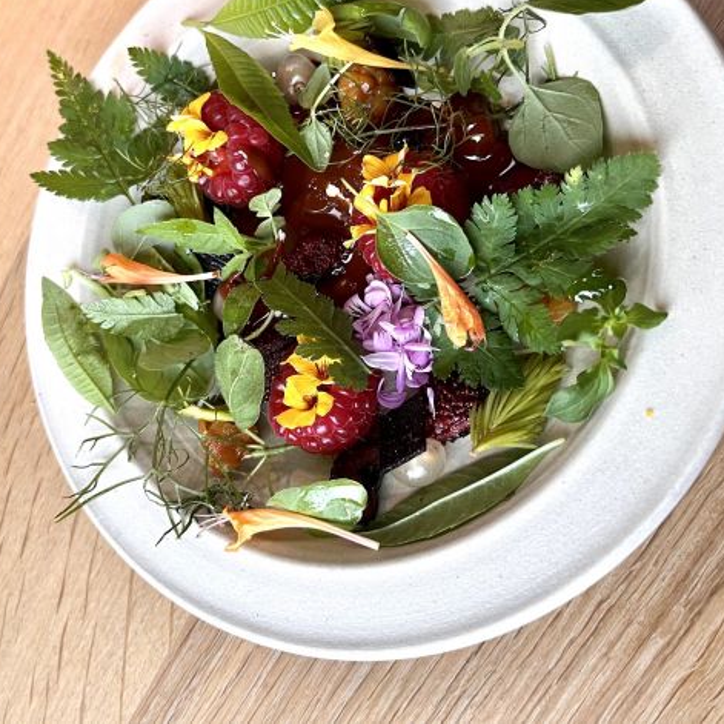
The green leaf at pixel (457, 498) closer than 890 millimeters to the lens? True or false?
True.
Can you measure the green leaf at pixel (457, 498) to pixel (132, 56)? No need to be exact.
149 millimeters.
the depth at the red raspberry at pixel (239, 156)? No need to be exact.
418 millimeters.
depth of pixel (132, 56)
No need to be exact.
439 millimeters.
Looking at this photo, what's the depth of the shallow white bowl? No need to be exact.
387 millimeters.
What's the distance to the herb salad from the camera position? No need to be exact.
413 millimeters.
